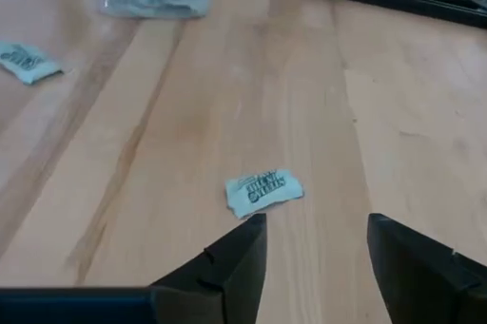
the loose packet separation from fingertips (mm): 120
